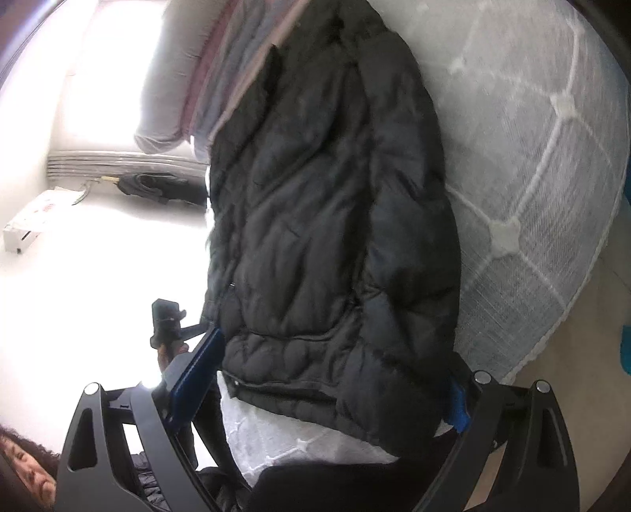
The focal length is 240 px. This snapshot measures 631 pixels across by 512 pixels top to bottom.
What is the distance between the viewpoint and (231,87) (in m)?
0.532

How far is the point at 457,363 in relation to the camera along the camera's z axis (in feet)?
0.305

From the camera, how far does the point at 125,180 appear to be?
197.6 centimetres

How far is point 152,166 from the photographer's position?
7.040 feet

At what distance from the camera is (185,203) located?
100.40 inches

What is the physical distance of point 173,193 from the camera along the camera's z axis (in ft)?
7.649

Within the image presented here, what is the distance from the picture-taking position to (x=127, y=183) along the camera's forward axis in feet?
6.574

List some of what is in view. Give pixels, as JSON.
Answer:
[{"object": "white box", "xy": [29, 224]}]

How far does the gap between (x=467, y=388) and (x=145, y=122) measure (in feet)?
3.201

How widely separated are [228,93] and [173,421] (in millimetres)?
790

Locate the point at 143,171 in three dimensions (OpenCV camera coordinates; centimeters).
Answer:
(-198.3, -112.5, 209.4)

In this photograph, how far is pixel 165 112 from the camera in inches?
21.77

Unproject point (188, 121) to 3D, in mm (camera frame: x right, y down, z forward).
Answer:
(-436, -502, 625)
